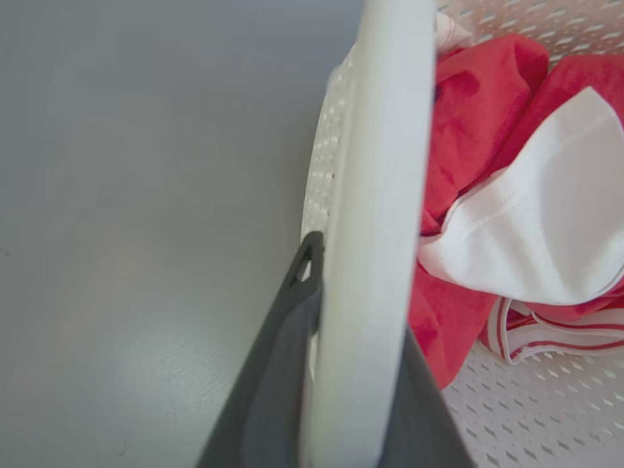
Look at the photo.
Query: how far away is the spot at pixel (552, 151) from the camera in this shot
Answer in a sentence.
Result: The estimated depth of the spot at pixel (552, 151) from the camera is 12.2 cm.
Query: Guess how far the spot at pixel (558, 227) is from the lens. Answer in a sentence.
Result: In this image, the depth of the spot at pixel (558, 227) is roughly 13.5 cm.
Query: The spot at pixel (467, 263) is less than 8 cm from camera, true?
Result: no
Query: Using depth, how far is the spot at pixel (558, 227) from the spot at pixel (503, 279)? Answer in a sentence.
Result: The vector from the spot at pixel (558, 227) to the spot at pixel (503, 279) has a length of 3.3 cm.
